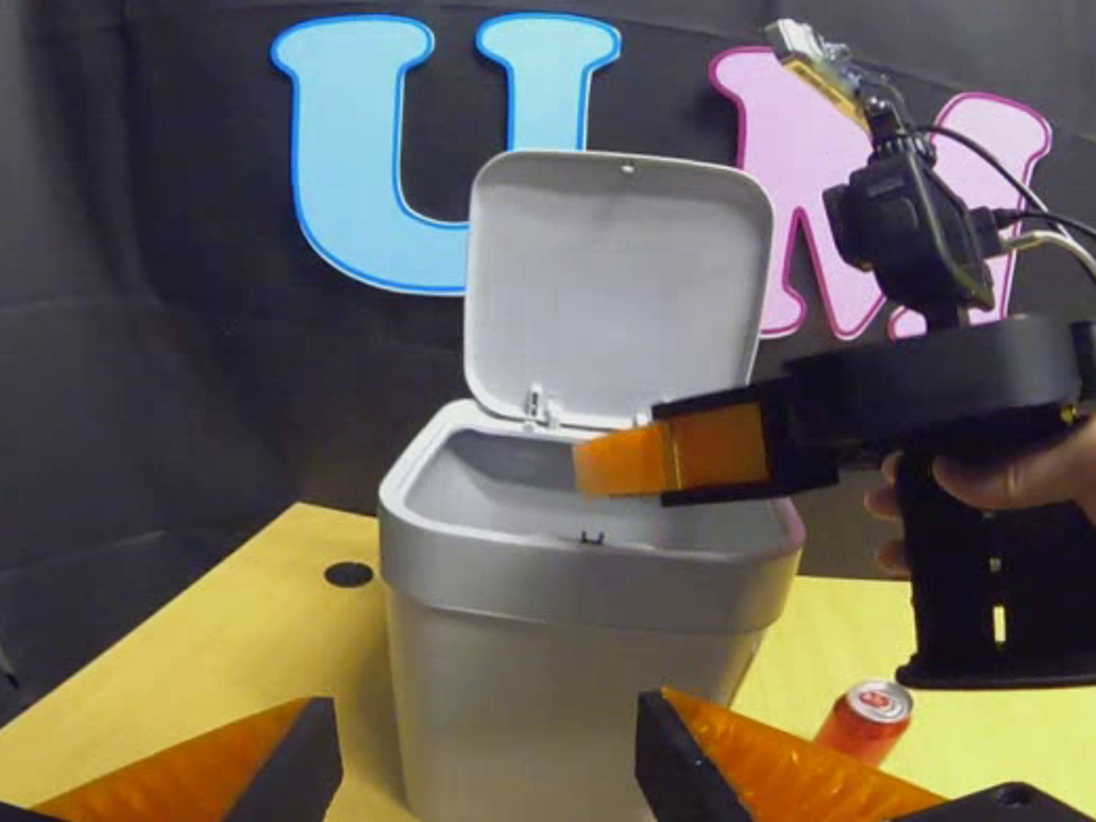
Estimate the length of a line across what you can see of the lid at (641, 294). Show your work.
Actual size ≈ 19.2 cm
Edge pixels: (469, 283), (762, 303)
Apparent size = √((762 − 469)² + (303 − 283)²) = 294 px
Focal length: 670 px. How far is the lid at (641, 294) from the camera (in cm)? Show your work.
Distance from the camera = focal length × actual size / apparent size = 670 × 19.2 / 294 = 43.8 cm
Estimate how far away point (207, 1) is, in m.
0.532
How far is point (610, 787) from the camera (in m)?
0.333
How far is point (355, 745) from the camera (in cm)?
46.3
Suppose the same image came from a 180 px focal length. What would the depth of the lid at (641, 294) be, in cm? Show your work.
Distance from the camera = focal length × actual size / apparent size = 180 × 19.2 / 294 = 11.8 cm
